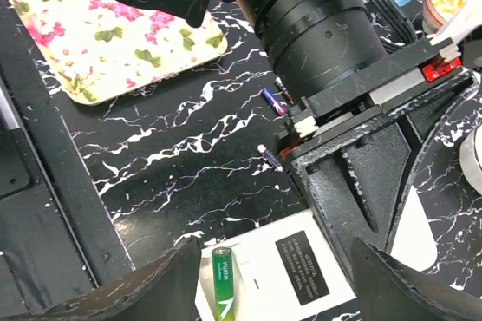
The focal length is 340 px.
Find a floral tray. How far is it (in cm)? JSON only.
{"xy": [107, 48], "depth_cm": 42.8}
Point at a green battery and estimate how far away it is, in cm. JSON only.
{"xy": [222, 255], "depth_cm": 17.7}
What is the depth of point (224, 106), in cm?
45.7
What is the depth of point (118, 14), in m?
0.444
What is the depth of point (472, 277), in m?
0.492
